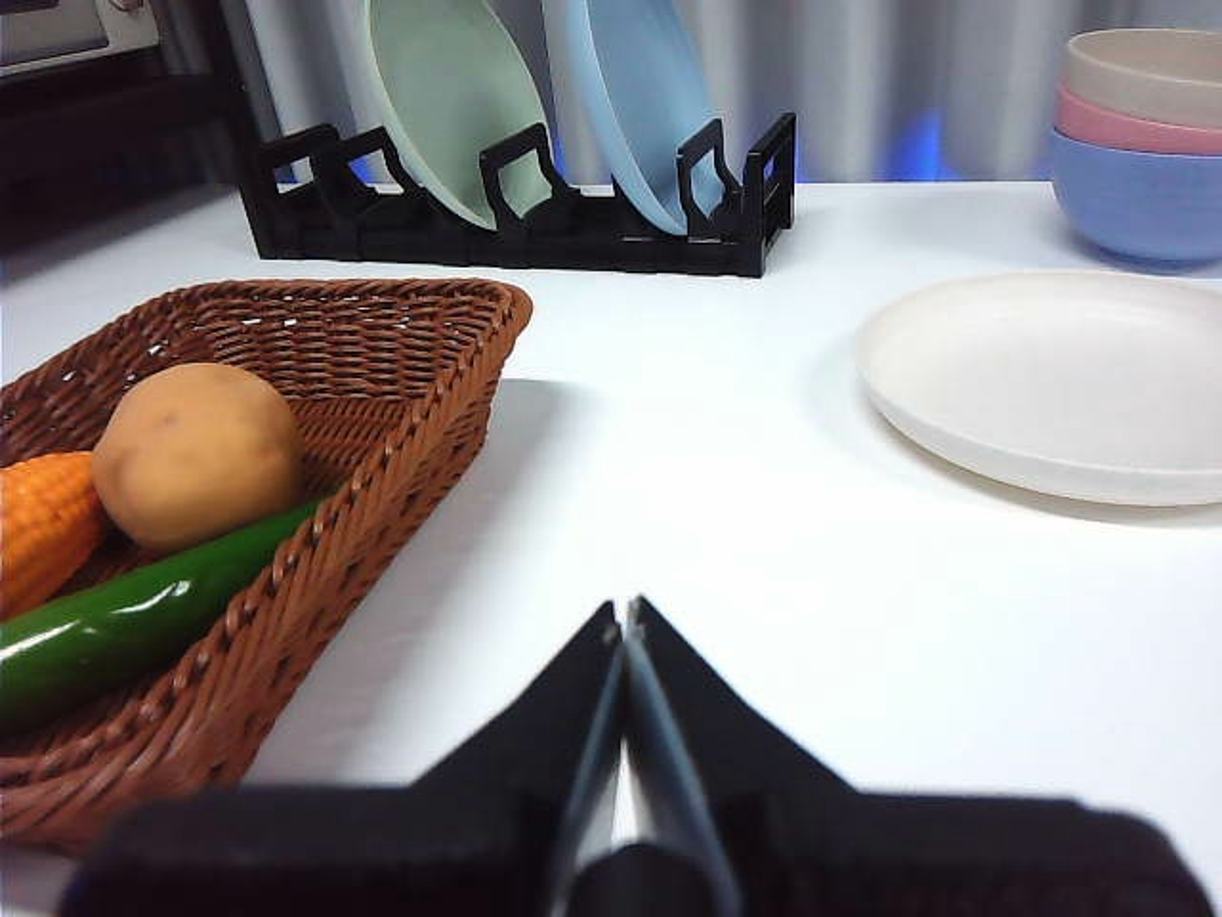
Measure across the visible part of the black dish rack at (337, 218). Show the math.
True size ≈ 41.5 cm
Opposite edges: (245, 207), (793, 194)
Size in pixels = √((793 − 245)² + (207 − 194)²) = 548 px
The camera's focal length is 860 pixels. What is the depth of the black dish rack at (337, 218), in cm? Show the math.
Distance from the camera = focal length × true size / size in pixels = 860 × 41.5 / 548 = 65.1 cm
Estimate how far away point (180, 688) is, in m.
0.192
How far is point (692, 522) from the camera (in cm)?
33.7
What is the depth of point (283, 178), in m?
0.728
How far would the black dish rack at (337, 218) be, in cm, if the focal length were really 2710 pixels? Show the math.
Distance from the camera = focal length × true size / size in pixels = 2710 × 41.5 / 548 = 205.2 cm
